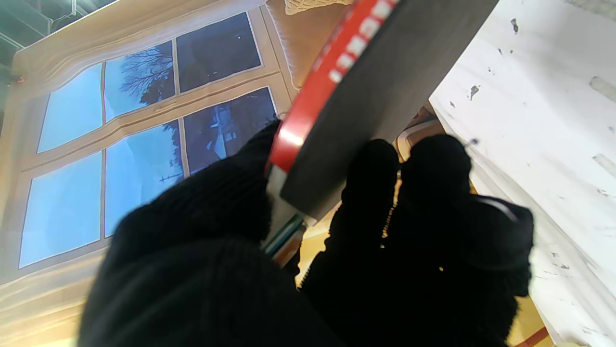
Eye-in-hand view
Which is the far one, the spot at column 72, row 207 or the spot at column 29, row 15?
the spot at column 29, row 15
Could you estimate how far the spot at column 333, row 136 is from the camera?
0.082 metres
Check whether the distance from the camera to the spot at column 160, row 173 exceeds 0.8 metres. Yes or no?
no
